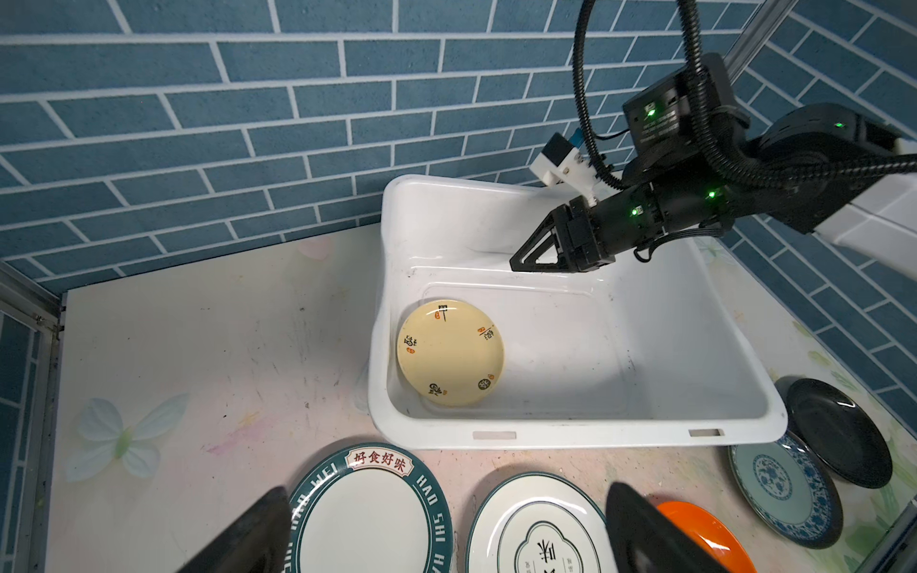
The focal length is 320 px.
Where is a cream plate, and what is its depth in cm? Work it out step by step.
Location: (450, 343)
Opposite edges: (450, 300), (450, 405)
Span in the image = 405 − 300 = 105 px
Actual span ≈ 14.7 cm
Depth = focal length × actual span / span in the image = 320 × 14.7 / 105 = 44.8 cm
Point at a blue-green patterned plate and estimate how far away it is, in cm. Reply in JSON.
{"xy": [367, 502], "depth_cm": 35.5}
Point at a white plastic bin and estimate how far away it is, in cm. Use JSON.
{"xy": [635, 366], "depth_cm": 49.6}
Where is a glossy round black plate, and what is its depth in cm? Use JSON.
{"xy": [826, 408], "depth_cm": 50.7}
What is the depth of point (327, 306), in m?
0.472
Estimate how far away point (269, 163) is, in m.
0.426
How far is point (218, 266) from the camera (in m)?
0.478
